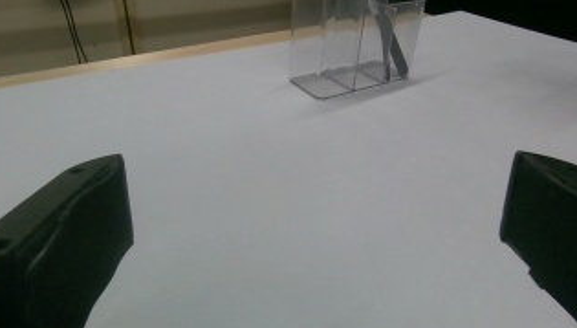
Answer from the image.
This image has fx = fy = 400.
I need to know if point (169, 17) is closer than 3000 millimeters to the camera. yes
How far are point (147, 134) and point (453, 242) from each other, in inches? around 9.4 inches
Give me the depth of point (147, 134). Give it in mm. around 320 millimeters
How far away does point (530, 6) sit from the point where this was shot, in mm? around 972 millimeters
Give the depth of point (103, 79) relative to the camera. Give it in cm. around 40.1 centimeters
